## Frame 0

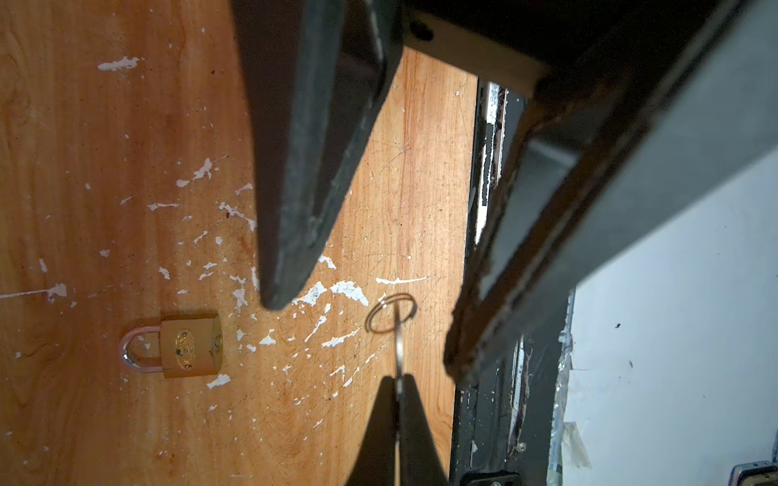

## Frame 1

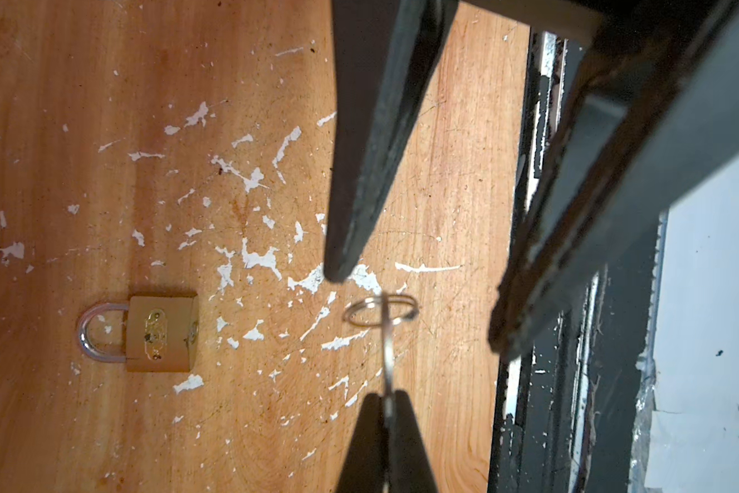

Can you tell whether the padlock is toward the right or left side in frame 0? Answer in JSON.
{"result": "left"}
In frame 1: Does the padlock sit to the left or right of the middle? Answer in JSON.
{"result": "left"}
